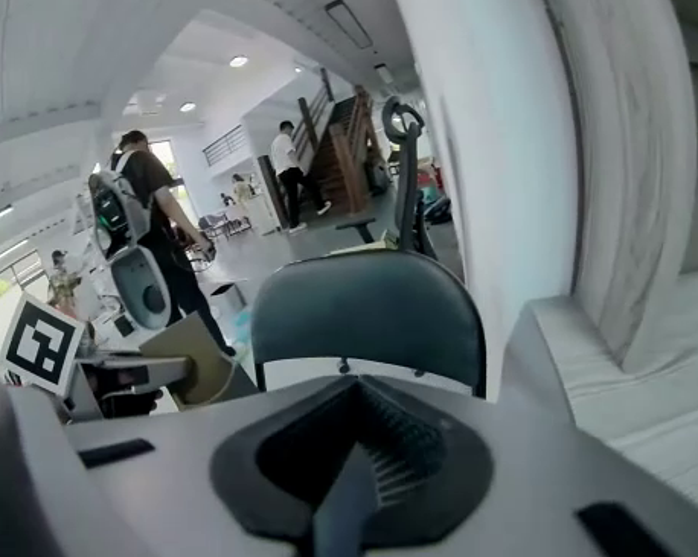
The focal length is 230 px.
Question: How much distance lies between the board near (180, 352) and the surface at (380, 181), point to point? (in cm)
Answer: 424.5 centimetres

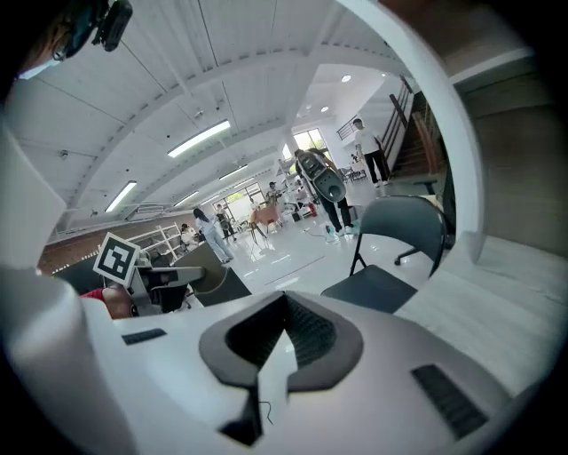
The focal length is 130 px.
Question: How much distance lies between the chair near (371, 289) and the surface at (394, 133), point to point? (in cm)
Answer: 452.8 centimetres

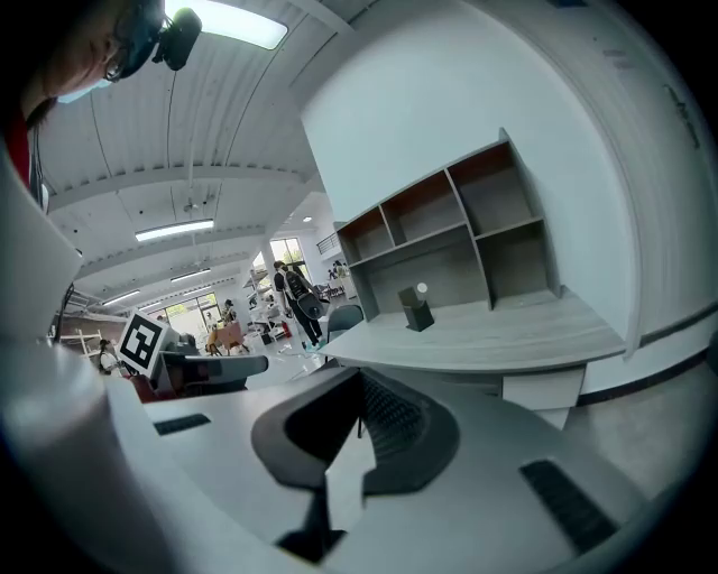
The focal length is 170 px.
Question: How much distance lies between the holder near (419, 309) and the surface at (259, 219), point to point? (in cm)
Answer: 405.1 centimetres

